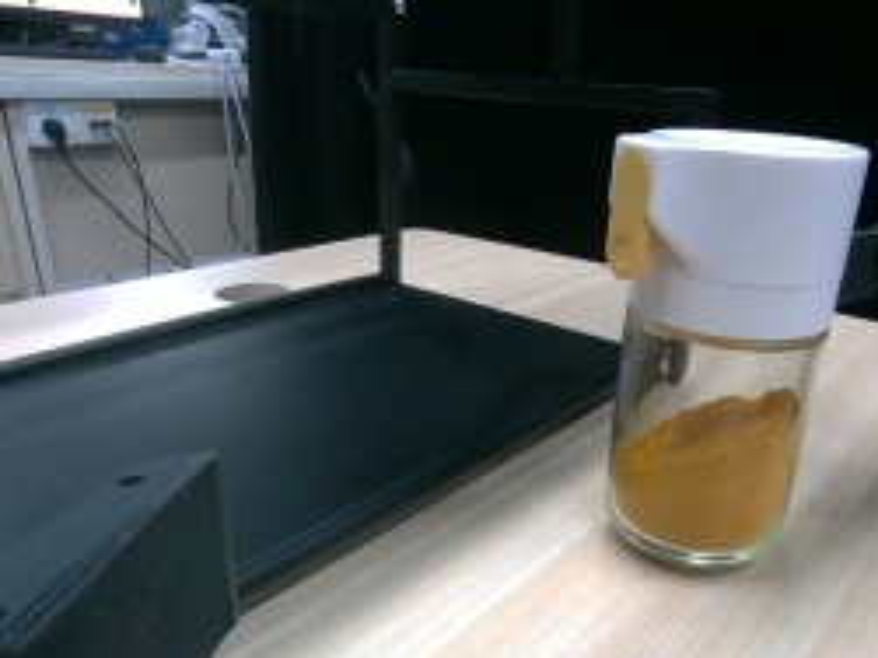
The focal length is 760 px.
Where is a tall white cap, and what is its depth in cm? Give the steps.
Position in the image: (732, 201)
Endpoints: (610, 217), (846, 247)
Size in the image = √((846 − 610)² + (247 − 217)²) = 238 px
Actual size ≈ 6.2 cm
Depth = focal length × actual size / size in the image = 760 × 6.2 / 238 = 19.8 cm
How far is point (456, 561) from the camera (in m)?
0.252
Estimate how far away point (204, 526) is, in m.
0.087
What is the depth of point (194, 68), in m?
1.637
